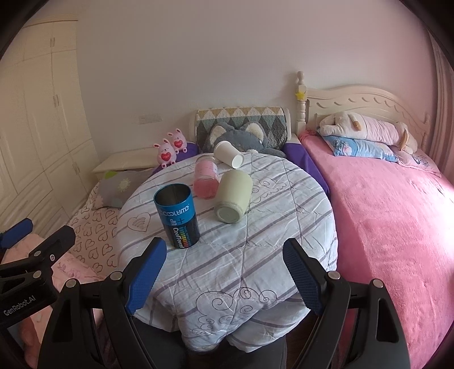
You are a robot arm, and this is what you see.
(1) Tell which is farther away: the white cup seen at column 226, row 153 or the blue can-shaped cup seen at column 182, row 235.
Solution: the white cup
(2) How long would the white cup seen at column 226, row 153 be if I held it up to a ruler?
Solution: 10.6 cm
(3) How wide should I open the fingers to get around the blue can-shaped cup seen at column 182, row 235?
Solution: 5.9 cm
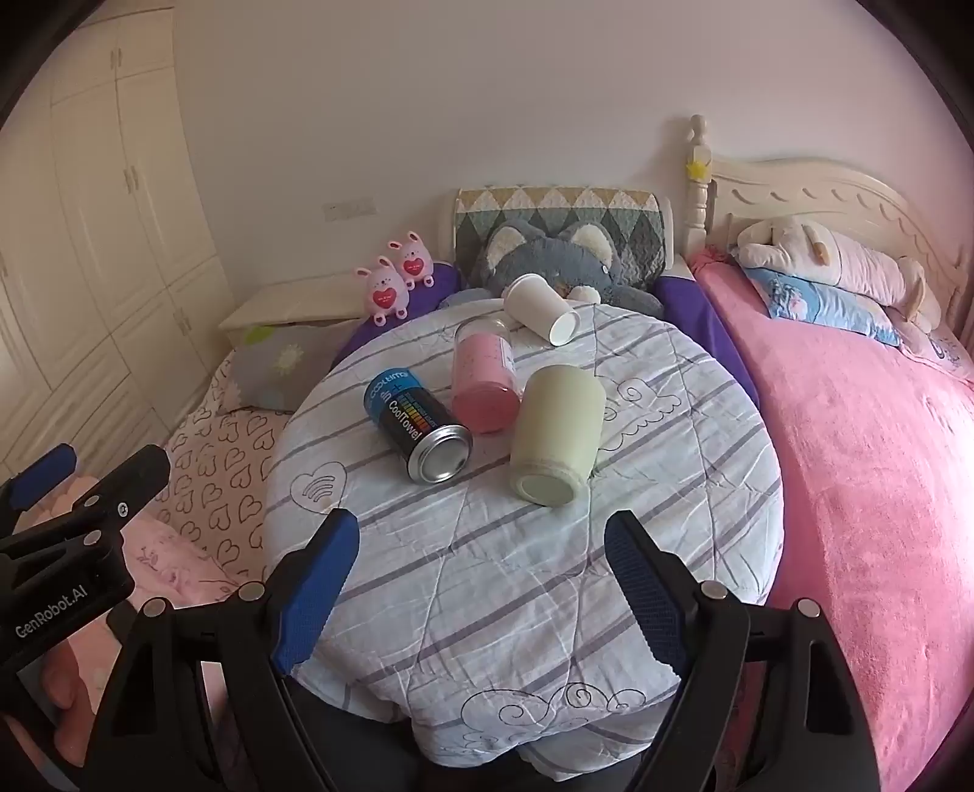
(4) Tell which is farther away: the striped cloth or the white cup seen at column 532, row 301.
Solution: the white cup
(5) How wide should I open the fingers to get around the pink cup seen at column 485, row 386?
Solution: 6.0 cm
